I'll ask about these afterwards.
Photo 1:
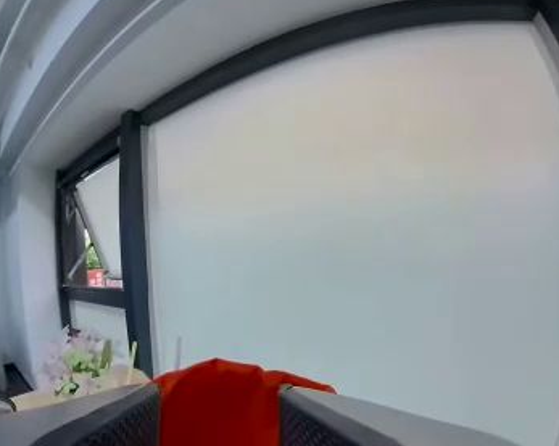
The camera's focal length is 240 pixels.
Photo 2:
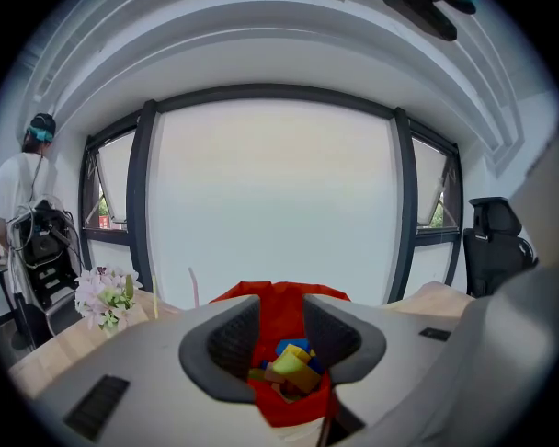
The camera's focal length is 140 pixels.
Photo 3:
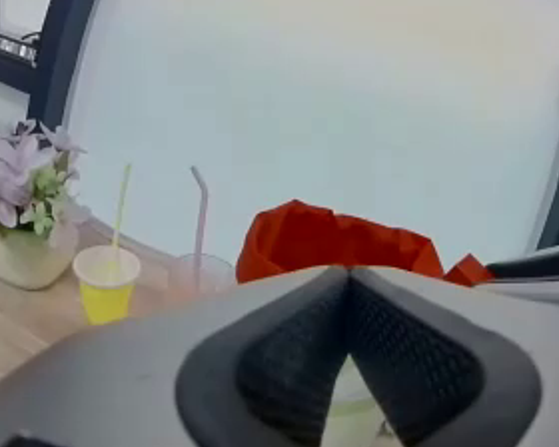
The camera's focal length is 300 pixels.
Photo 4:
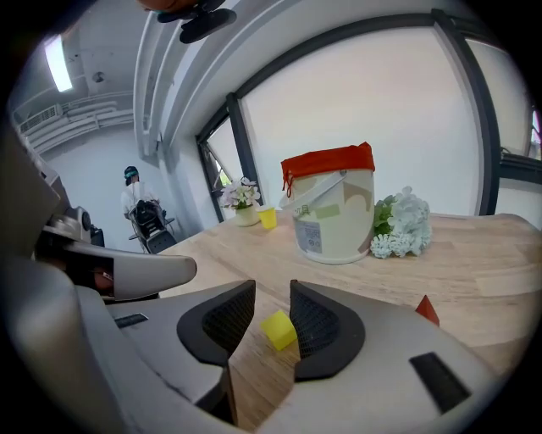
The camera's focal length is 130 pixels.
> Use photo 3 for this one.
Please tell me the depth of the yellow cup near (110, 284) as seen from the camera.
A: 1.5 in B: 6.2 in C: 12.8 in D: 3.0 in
C
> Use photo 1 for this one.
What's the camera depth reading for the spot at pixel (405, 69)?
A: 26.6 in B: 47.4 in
A
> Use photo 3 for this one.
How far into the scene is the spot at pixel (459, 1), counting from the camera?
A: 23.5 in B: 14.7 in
A
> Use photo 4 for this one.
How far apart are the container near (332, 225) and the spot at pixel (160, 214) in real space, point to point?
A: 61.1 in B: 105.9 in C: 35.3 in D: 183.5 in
A
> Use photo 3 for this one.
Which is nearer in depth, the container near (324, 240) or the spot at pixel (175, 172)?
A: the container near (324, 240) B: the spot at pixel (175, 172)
A
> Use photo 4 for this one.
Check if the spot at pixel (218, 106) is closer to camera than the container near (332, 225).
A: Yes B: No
B
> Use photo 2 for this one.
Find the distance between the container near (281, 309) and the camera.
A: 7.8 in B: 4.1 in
A
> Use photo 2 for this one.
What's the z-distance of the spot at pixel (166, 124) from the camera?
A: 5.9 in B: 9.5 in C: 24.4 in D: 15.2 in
C
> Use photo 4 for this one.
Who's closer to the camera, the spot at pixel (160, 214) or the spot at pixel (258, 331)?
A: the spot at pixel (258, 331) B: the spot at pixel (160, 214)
A
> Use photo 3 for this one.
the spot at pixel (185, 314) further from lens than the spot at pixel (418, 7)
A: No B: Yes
A
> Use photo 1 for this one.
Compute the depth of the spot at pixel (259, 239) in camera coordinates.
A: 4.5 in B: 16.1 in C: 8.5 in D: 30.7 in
D
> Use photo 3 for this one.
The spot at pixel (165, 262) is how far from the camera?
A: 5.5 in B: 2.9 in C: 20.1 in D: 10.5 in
C
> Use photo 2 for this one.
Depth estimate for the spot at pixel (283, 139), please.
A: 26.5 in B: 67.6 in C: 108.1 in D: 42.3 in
A
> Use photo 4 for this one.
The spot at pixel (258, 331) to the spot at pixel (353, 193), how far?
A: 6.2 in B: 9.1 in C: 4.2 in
B
